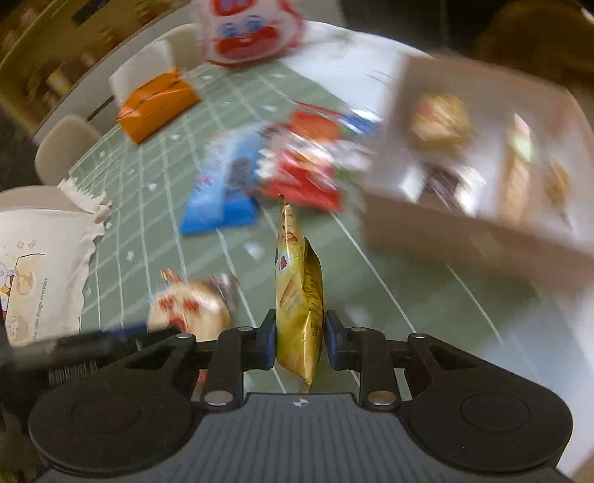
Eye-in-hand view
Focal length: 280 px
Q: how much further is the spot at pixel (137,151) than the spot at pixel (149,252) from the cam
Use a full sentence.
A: Measured from the camera, the spot at pixel (137,151) sits behind the spot at pixel (149,252) by 0.143 m.
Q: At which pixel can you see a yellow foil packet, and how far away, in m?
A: (299,293), 0.117 m
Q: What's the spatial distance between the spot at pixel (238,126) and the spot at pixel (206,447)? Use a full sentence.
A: A straight line from the spot at pixel (238,126) to the spot at pixel (206,447) would be 0.377 m long.
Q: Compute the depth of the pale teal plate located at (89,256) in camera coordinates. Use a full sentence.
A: I don't see any pale teal plate in this image.
